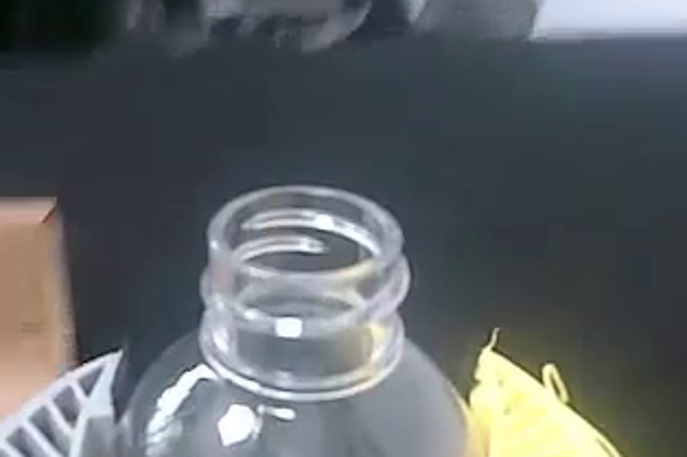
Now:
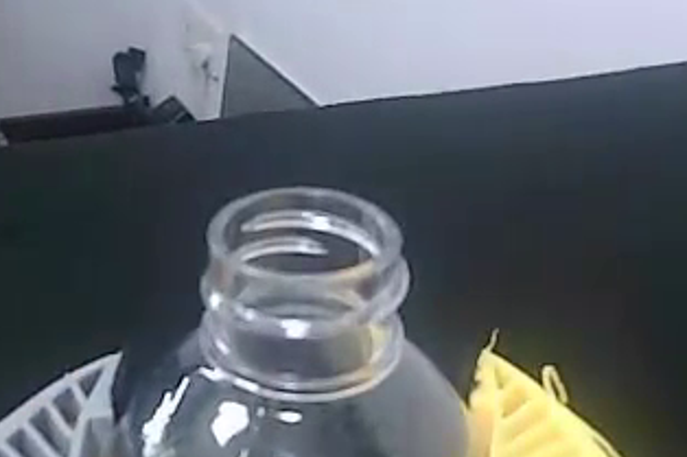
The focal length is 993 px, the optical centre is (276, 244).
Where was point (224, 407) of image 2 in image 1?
moved
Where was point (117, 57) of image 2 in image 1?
out of view
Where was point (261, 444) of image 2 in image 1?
moved
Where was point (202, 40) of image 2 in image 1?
out of view
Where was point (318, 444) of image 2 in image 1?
moved
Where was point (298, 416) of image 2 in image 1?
moved
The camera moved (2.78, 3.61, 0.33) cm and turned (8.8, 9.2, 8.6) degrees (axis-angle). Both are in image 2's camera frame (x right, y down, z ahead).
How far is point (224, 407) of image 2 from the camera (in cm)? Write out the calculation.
Match in image 1: it moved, so can't triangulate
Depth by eye ≈ 11.2 cm
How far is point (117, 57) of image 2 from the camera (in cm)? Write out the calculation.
Match in image 1: out of view, so can't triangulate
Depth by eye ≈ 171.1 cm
